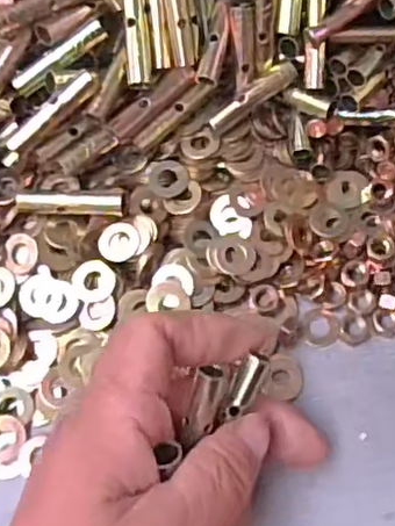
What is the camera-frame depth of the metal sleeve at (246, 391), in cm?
23.4
